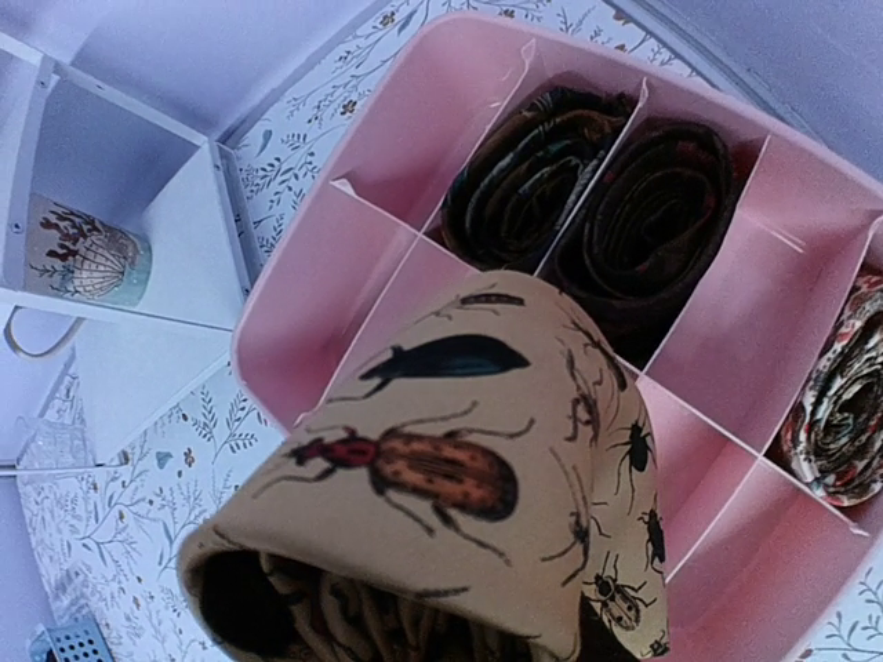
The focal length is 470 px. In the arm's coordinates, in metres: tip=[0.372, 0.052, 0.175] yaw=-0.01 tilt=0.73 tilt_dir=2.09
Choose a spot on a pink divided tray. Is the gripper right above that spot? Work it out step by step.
Pink divided tray: at (762, 555)
Going straight down, the gripper lands at: (572, 469)
Gap right in the picture ≈ 0.106 m
Gap up in the picture ≈ -0.052 m
Picture right, in the arm's axes = (cos(yaw), sin(yaw)) = (cos(-0.01), sin(-0.01)) = (1.000, -0.010)
Picture up, in the arm's axes = (-sin(yaw), cos(yaw)) = (0.010, 1.000)
Move = gap right × picture right + gap up × picture up = 0.106 × (1.000, -0.010) + (-0.052) × (0.010, 1.000) = (0.105, -0.053) m
Target = tip + move = (0.372, 0.052) + (0.105, -0.053) = (0.477, -0.001) m
Length of the move = √(0.105² + (-0.053)²) = 0.118 m
Lined up (within 0.02 m)? 0.118 ≥ 0.02, so no
